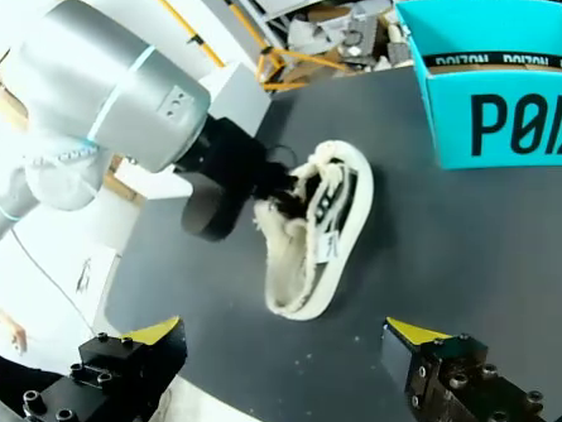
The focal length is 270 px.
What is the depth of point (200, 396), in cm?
118.3
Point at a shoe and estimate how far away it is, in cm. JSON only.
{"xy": [311, 245], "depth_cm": 29.5}
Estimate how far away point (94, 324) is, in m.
0.921
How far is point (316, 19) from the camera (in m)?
1.811
